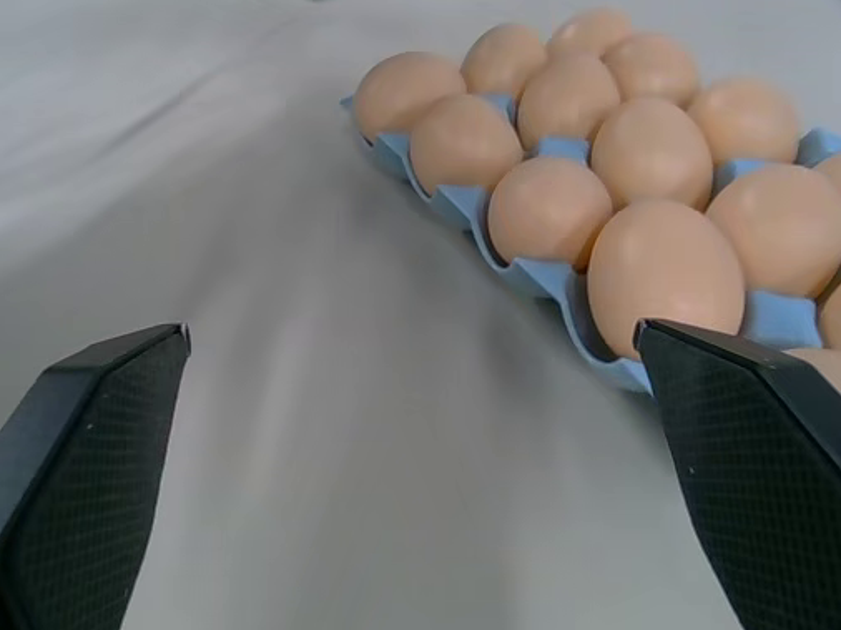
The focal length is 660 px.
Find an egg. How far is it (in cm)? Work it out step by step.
Pixel: (663, 265)
Endpoints: (588, 292), (735, 255)
Apparent size = √((735 − 588)² + (292 − 255)²) = 152 px
Actual size ≈ 4.0 cm
Distance = focal length × actual size / apparent size = 660 × 4.0 / 152 = 17.4 cm
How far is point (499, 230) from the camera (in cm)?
21.3
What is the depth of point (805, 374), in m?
0.073
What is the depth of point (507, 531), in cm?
17.1
